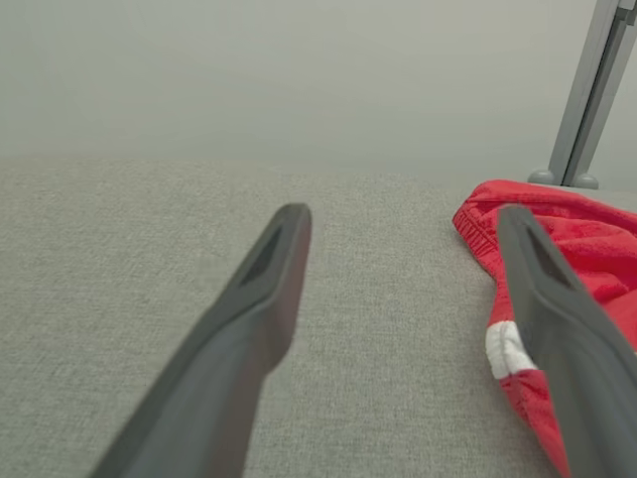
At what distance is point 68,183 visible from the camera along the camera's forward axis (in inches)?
17.02

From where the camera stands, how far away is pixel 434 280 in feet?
1.005

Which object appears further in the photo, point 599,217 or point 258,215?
point 258,215

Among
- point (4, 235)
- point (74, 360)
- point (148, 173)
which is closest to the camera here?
point (74, 360)

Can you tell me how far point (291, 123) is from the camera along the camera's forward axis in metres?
0.743

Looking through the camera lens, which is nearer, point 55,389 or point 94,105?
point 55,389

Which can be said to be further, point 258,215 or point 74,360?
point 258,215

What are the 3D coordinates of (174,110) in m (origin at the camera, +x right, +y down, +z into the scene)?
(-0.208, -0.191, 0.763)

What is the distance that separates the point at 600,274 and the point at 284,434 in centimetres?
17.6

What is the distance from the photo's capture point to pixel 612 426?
58 millimetres

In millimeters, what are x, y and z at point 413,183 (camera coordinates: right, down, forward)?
(84, -50, 429)

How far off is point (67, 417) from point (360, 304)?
0.145 m

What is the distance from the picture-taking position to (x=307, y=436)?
0.741 ft

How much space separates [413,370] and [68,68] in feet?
2.350

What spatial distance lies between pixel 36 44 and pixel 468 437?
785 mm

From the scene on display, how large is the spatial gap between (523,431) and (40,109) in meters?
0.820

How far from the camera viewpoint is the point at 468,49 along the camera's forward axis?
2.077 feet

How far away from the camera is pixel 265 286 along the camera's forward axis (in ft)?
0.281

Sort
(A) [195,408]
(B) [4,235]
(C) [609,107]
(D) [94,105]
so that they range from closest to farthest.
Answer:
(A) [195,408], (B) [4,235], (C) [609,107], (D) [94,105]

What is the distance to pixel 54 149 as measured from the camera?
841 mm

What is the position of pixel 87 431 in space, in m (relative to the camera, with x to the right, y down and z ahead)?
(-0.095, 0.080, 0.237)

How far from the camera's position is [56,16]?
71.3cm

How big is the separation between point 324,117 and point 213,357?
0.681 meters
